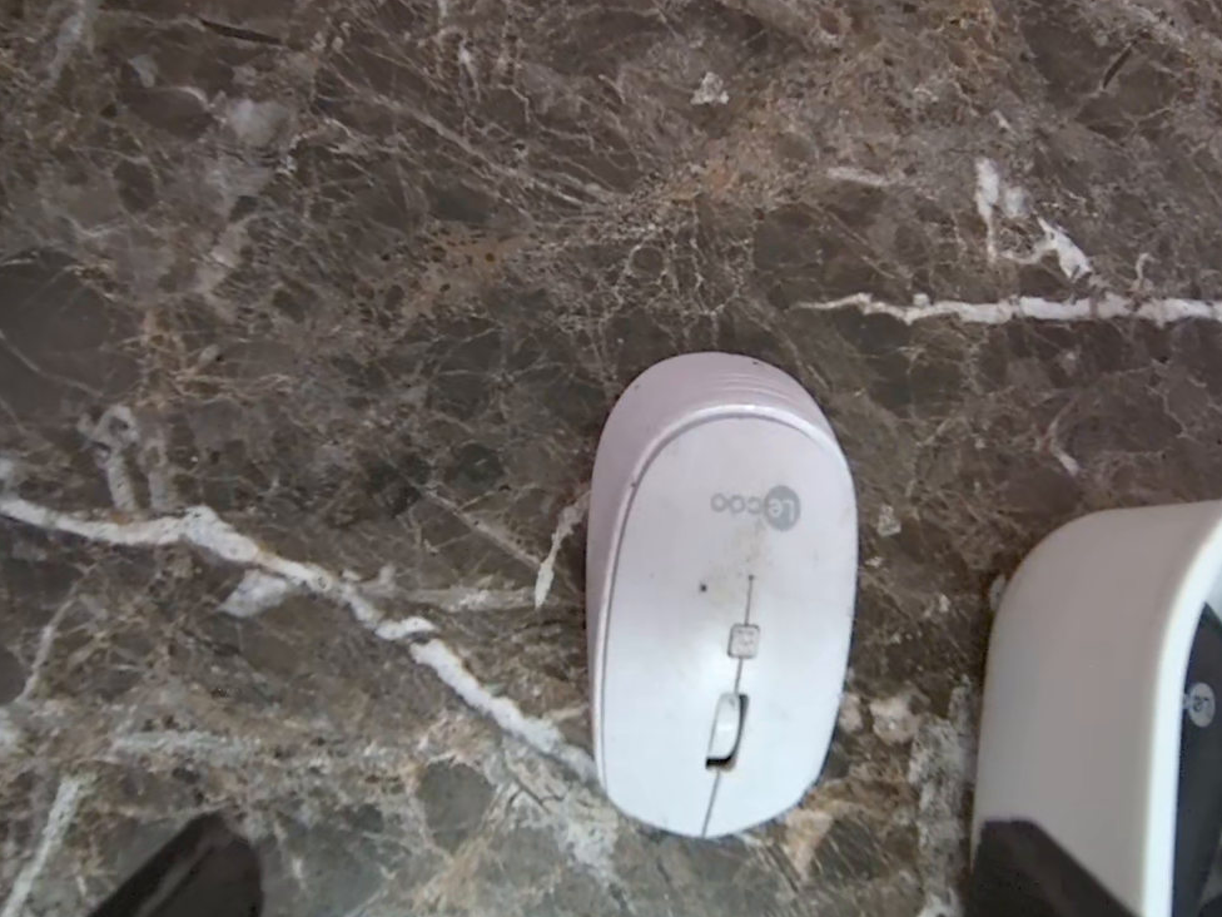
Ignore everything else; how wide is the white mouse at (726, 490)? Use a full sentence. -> The white mouse at (726, 490) is roughly 5.7cm across.
